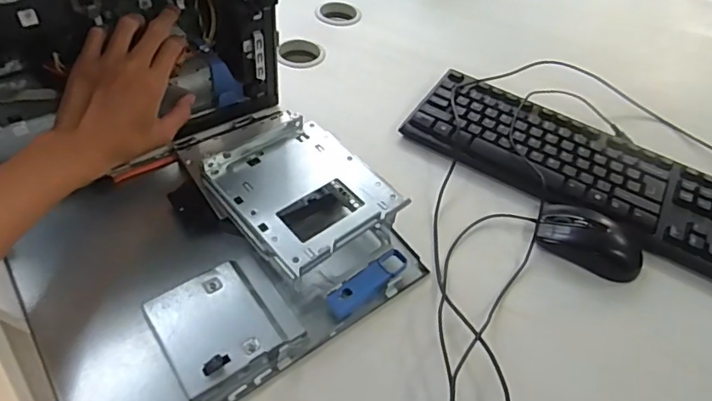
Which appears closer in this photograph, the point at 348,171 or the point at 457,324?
the point at 457,324

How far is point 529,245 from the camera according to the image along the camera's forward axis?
0.516 m

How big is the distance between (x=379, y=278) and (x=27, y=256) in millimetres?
307

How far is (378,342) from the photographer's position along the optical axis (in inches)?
18.10

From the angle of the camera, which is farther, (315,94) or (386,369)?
(315,94)

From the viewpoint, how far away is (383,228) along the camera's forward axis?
1.659 ft

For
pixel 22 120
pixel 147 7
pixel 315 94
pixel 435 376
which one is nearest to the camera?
pixel 435 376

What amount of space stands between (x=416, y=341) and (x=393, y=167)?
204 millimetres

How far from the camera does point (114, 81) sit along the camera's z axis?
0.478m

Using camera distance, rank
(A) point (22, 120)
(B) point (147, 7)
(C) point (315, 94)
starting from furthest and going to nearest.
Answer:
1. (C) point (315, 94)
2. (B) point (147, 7)
3. (A) point (22, 120)

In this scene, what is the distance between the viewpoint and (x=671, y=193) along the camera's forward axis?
1.821ft

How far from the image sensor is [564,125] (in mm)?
612

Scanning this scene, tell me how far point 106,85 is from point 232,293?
21.5 cm

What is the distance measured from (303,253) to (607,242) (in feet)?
1.020

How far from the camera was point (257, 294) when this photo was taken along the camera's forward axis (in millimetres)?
461

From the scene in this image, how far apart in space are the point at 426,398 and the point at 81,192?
0.370 metres

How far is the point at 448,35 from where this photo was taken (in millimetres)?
814

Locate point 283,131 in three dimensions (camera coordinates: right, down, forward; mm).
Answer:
(-71, -70, 539)

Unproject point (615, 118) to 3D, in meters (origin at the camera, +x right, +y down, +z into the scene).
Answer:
(0.331, -0.104, 0.649)

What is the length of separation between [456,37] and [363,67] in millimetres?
191

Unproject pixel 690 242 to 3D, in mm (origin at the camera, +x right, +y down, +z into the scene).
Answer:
(333, 42, 512)

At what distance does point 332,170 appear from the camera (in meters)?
0.510

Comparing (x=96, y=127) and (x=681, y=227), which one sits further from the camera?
(x=681, y=227)
